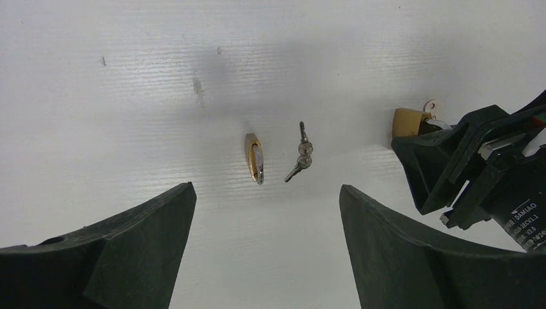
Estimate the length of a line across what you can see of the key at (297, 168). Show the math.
Physical size ≈ 3.5 cm
Endpoints: (285, 181), (309, 156)
Size in pixels = √((309 − 285)² + (181 − 156)²) = 35 px
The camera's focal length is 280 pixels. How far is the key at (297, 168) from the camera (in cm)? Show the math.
Depth = focal length × physical size / size in pixels = 280 × 3.5 / 35 = 28.0 cm
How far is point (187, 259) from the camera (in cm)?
28.5
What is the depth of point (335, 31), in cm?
25.0
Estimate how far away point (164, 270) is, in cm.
11.0
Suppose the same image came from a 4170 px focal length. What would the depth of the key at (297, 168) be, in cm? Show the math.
Depth = focal length × physical size / size in pixels = 4170 × 3.5 / 35 = 417.0 cm
